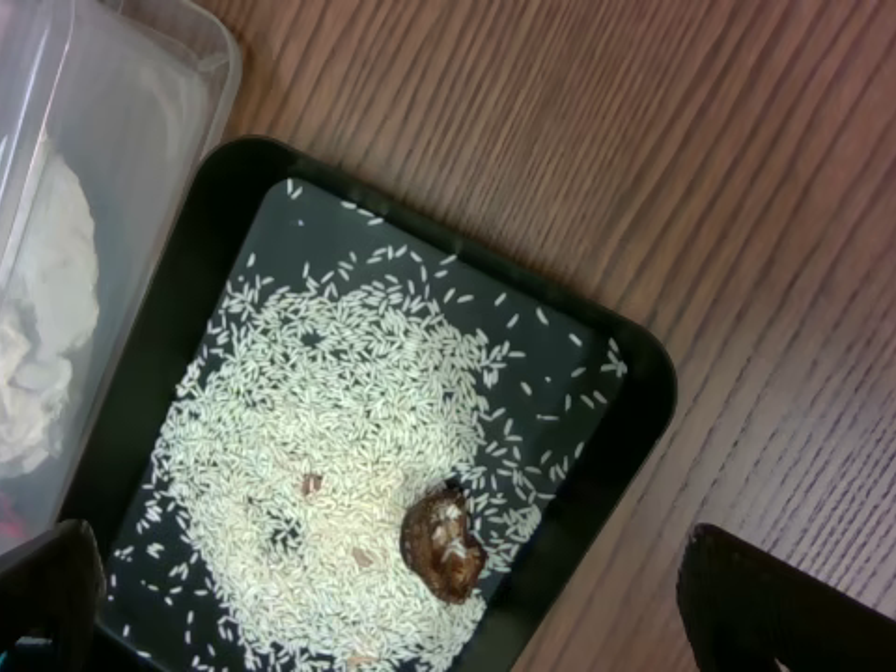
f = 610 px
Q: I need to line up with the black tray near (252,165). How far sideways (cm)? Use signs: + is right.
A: -5.4
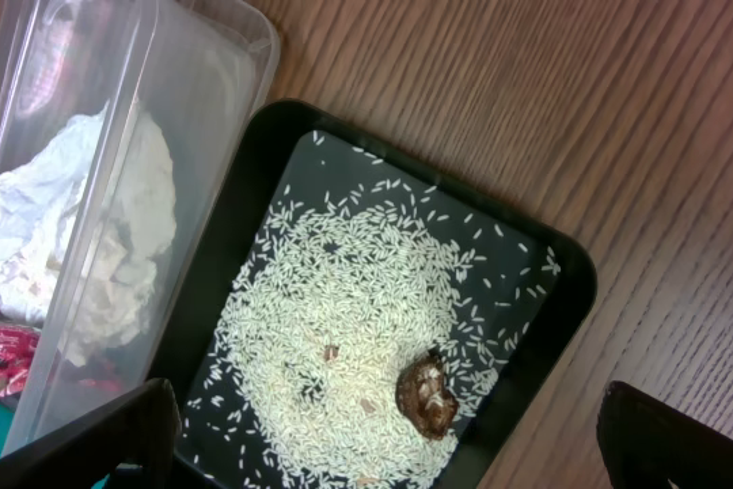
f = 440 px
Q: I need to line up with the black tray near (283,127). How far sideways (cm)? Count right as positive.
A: -5.7
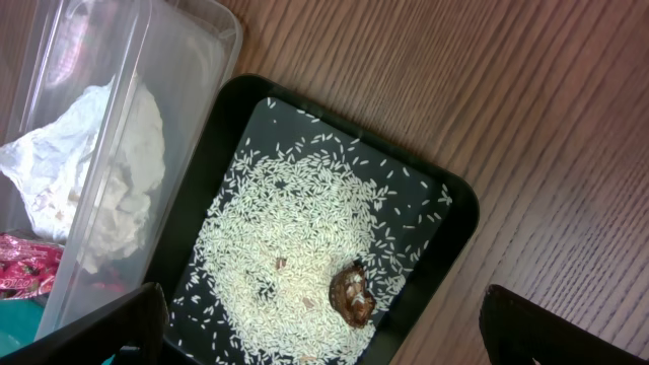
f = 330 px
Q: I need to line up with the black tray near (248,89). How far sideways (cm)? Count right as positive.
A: -5.4
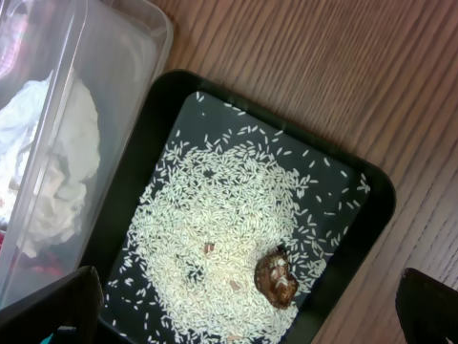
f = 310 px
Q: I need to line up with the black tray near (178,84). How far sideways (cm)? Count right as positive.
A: -5.4
